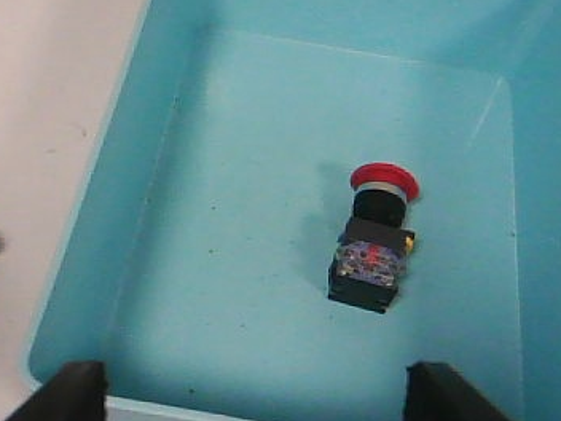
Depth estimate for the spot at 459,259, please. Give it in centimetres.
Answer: 44.9 cm
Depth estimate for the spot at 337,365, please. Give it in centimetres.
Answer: 40.2 cm
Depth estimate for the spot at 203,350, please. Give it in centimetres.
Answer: 39.6 cm
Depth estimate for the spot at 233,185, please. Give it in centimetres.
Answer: 45.7 cm
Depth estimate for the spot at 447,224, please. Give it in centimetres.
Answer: 46.2 cm
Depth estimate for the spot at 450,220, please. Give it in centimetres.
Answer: 46.3 cm
